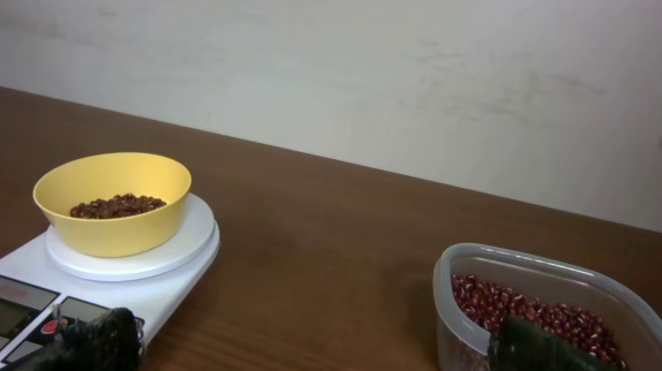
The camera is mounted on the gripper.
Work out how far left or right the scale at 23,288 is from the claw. Left 22.9 cm
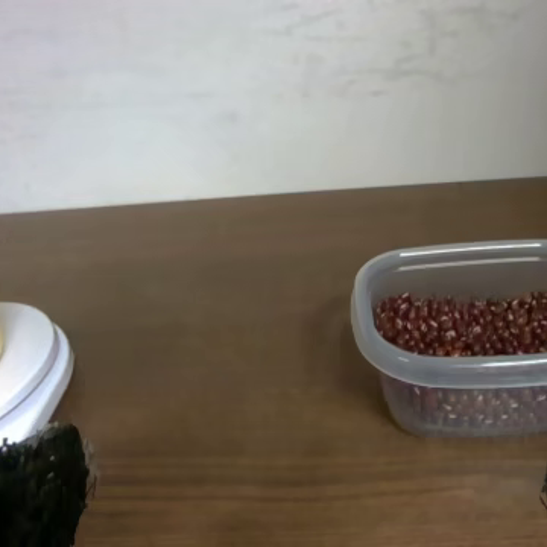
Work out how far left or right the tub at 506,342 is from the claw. Right 10.8 cm
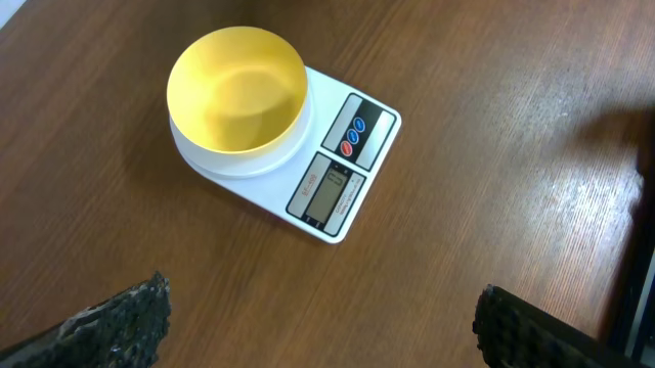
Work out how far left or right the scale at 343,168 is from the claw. Right 1.5 cm
